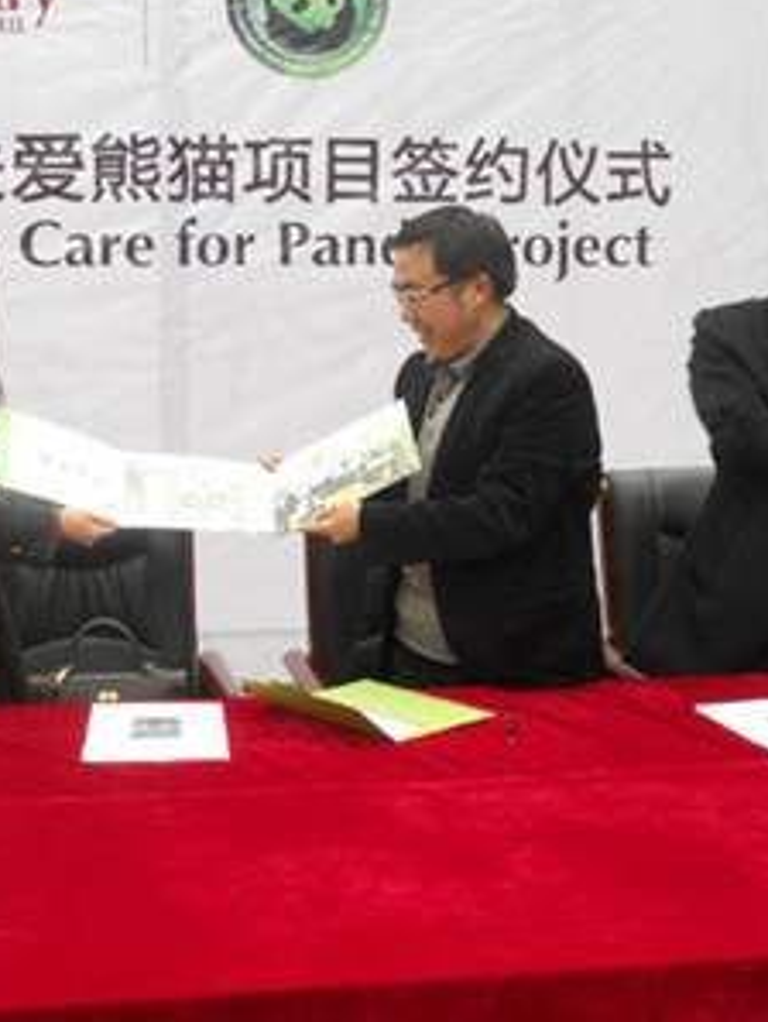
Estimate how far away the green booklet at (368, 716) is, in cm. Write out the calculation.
Edge pixels: (243, 682), (494, 717)
Real size: about 31.1 cm
Size in pixels = sqrt((494 - 243)^2 + (717 - 682)^2) = 253 px
Focal length: about 1400 px
Distance from the camera = focal length * real size / size in pixels = 1400 * 31.1 / 253 = 172.1 cm
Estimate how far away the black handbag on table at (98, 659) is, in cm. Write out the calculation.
Edge pixels: (26, 678), (191, 672)
Real size: about 28.8 cm
Size in pixels = sqrt((191 - 26)^2 + (678 - 672)^2) = 165 px
Distance from the camera = focal length * real size / size in pixels = 1400 * 28.8 / 165 = 244.4 cm
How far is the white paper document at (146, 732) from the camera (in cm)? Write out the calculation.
Edge pixels: (84, 734), (227, 731)
Real size: about 17.1 cm
Size in pixels = sqrt((227 - 84)^2 + (734 - 731)^2) = 143 px
Distance from the camera = focal length * real size / size in pixels = 1400 * 17.1 / 143 = 167.4 cm
